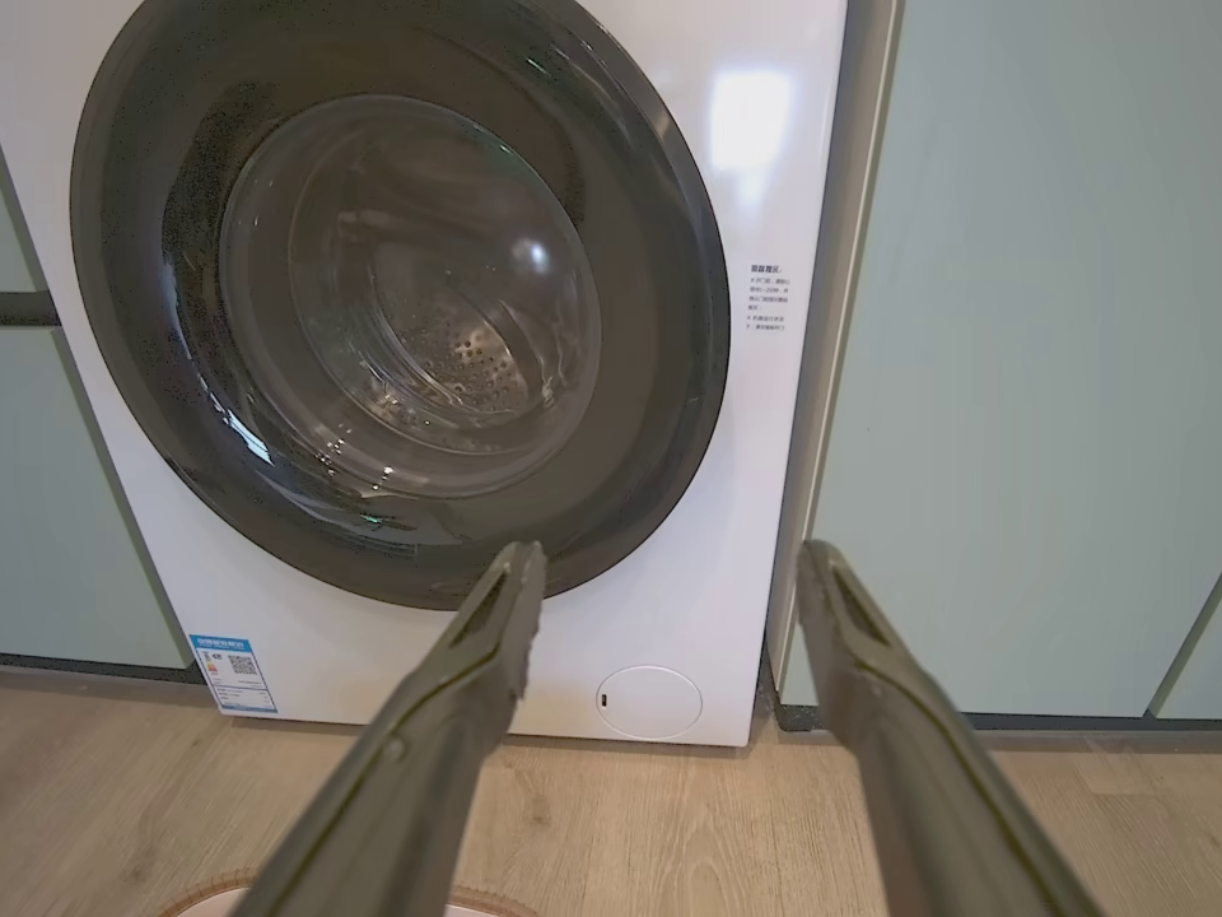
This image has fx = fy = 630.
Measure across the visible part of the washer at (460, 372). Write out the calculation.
Physical size ≈ 60.2 cm
Edges: (78, 372), (797, 372)
Size in pixels = 797 - 78 = 719 px
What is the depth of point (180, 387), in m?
0.50
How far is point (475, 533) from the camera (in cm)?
55.0
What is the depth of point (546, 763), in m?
0.69
